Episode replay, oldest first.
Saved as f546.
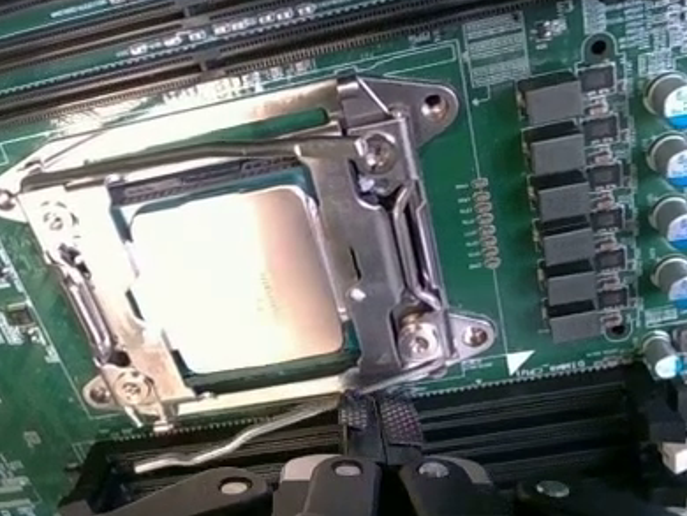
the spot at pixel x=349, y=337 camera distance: 16 cm
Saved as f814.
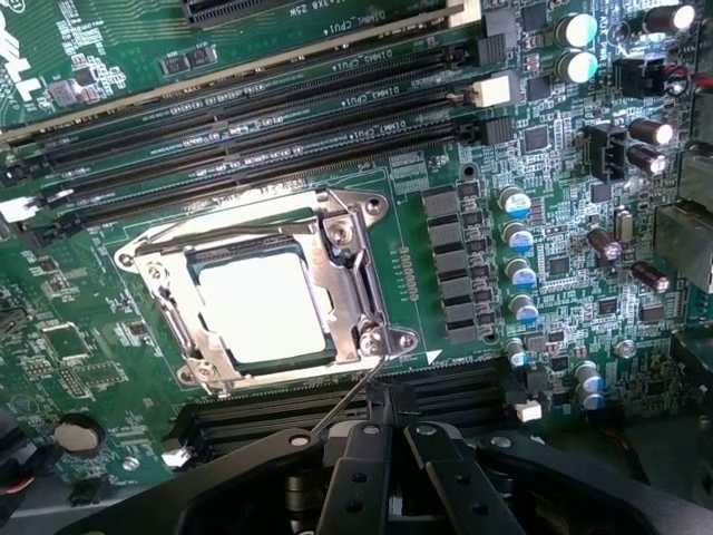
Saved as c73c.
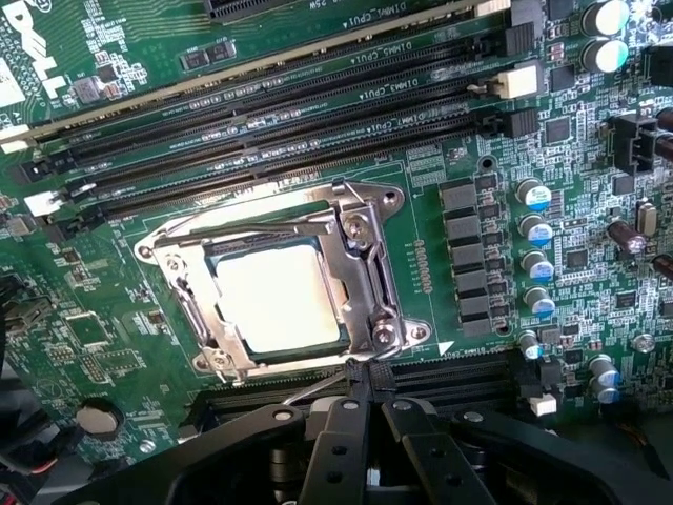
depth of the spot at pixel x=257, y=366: 17 cm
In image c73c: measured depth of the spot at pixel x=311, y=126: 13 cm
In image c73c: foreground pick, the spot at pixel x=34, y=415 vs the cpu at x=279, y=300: The cpu at x=279, y=300
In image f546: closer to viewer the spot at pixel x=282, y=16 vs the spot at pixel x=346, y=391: The spot at pixel x=282, y=16
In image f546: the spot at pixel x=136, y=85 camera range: 13 cm
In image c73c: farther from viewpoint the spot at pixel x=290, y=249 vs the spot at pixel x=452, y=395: The spot at pixel x=452, y=395
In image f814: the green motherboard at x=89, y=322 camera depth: 18 cm
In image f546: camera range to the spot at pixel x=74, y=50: 13 cm
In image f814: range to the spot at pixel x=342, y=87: 13 cm
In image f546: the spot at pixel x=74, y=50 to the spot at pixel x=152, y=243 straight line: 4 cm
